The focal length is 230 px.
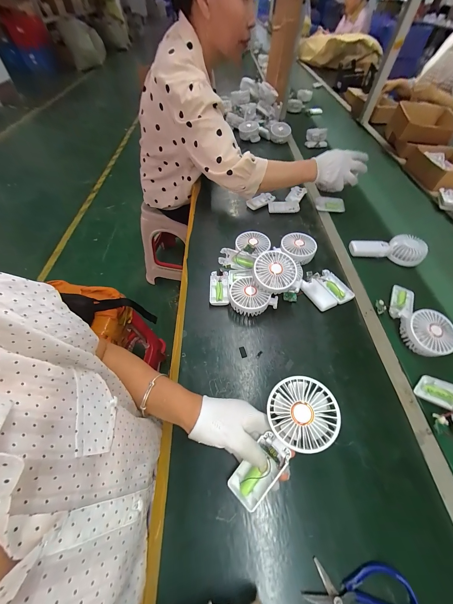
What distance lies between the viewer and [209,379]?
42.6 cm

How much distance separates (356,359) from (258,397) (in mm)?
211

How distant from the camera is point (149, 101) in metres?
0.68

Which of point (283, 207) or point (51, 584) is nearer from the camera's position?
point (51, 584)

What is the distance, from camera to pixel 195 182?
31.83 inches

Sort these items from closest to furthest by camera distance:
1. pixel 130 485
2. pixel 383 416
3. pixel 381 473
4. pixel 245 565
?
pixel 130 485
pixel 245 565
pixel 381 473
pixel 383 416

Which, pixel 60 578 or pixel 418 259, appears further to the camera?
pixel 418 259

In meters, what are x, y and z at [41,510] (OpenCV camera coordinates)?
(-0.143, 0.162, 0.176)

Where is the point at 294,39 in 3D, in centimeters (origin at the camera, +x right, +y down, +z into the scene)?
(31.0, -118.8, 102.7)

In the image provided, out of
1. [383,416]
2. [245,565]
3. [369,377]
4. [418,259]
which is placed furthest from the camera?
[418,259]

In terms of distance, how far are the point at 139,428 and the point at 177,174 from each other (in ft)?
2.66

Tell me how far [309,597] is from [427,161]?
4.052ft

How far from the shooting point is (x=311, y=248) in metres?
0.57

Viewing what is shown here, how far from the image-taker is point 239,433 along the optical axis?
29.8 cm

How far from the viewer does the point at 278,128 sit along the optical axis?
3.255 ft

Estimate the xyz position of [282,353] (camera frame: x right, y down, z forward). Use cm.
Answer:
(10.9, 10.2, 44.7)

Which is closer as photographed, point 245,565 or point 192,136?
point 245,565

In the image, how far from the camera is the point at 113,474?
232mm

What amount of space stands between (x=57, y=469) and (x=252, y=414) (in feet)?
0.73

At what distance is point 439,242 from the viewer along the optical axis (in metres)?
0.74

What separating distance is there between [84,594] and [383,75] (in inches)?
72.04

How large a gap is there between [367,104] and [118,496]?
1.77 m

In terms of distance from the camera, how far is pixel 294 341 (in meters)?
0.46
